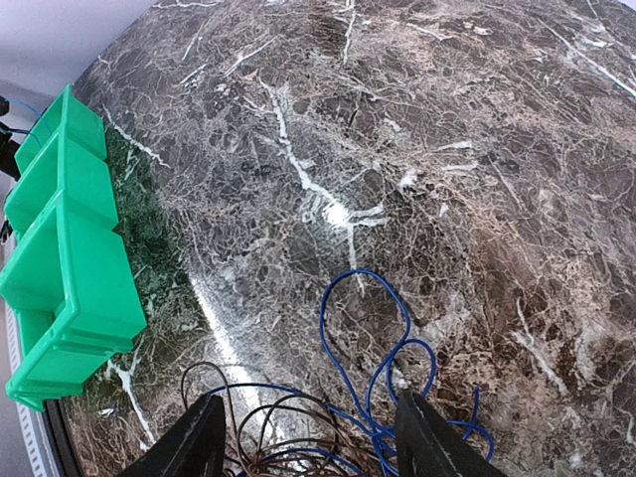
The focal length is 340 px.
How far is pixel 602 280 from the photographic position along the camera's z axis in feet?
0.464

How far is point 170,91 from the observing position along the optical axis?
360 millimetres

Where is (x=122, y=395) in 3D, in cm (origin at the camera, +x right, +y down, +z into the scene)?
(-15.4, 12.9, 23.5)

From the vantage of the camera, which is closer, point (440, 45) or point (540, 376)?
point (540, 376)

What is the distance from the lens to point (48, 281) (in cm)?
27.2

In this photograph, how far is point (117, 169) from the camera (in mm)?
345

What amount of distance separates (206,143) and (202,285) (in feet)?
0.440

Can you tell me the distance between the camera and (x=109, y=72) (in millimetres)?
488

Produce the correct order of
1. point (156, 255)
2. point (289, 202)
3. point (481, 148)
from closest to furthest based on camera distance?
point (481, 148) < point (289, 202) < point (156, 255)

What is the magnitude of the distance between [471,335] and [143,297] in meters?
0.245

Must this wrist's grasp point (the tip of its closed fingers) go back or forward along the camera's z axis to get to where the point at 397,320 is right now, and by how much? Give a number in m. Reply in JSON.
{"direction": "forward", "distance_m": 0.088}

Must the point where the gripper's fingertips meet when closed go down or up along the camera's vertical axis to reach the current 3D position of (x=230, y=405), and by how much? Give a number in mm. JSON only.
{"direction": "down", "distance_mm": 56}

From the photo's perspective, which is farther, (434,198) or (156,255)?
(156,255)

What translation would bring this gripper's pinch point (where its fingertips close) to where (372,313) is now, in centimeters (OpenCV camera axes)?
(3.6, -1.0, 9.5)

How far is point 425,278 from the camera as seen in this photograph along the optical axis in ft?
0.604

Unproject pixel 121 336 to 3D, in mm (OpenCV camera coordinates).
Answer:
(-143, 74, 228)

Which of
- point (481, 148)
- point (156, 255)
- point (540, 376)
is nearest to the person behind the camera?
point (540, 376)

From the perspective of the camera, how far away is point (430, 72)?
231 mm

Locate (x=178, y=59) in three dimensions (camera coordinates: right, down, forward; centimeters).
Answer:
(-17.3, -24.0, 38.9)

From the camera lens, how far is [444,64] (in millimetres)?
230

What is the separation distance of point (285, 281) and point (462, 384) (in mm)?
123

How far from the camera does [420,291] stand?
0.183 m

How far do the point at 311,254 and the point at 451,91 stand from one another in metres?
0.156

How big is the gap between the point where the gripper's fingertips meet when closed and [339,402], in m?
0.094

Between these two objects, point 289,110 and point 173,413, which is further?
point 289,110

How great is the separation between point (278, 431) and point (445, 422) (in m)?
0.141

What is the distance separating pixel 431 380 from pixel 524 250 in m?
0.089
